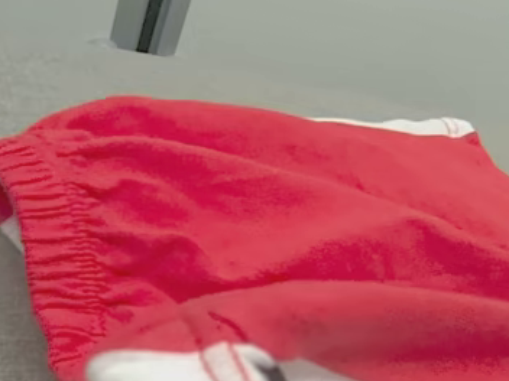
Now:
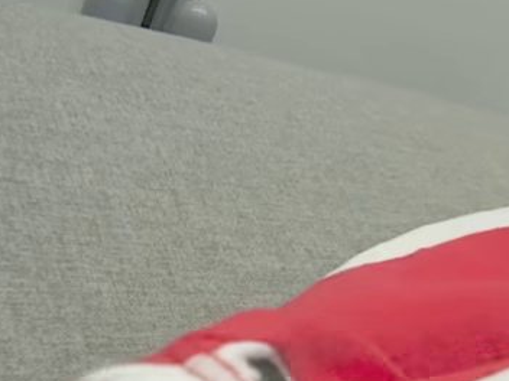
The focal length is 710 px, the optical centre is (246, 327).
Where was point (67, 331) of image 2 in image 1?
hidden
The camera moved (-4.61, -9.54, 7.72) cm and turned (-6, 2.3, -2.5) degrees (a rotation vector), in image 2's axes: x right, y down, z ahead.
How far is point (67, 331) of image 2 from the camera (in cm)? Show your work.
In image 1: hidden, so can't triangulate
Depth ≈ 16.3 cm
